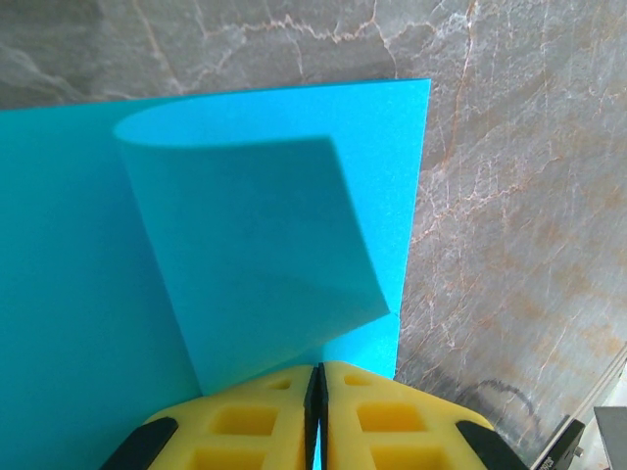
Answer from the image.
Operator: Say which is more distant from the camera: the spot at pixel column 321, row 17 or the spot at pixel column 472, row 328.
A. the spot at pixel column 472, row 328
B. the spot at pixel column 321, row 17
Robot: A
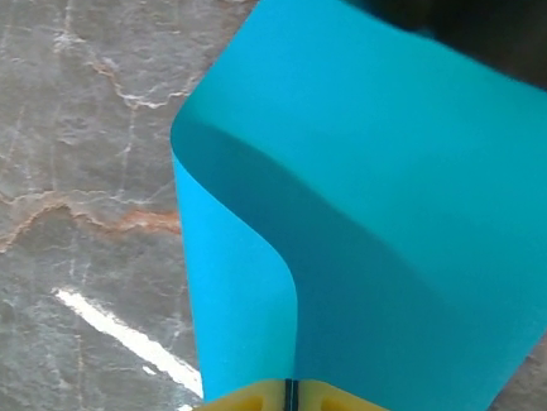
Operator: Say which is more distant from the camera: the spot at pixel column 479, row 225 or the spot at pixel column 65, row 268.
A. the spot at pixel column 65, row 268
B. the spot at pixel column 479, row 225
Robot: A
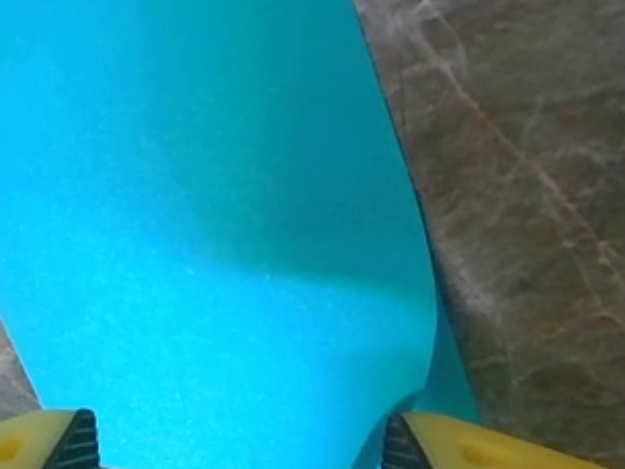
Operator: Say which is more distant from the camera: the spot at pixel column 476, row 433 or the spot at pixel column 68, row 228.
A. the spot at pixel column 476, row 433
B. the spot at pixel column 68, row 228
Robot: B
